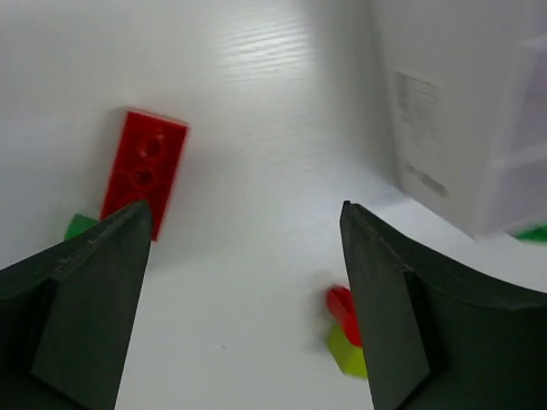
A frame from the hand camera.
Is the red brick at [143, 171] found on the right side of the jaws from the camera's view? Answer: no
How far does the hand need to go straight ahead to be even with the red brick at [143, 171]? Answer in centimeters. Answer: The red brick at [143, 171]: 6 centimeters.
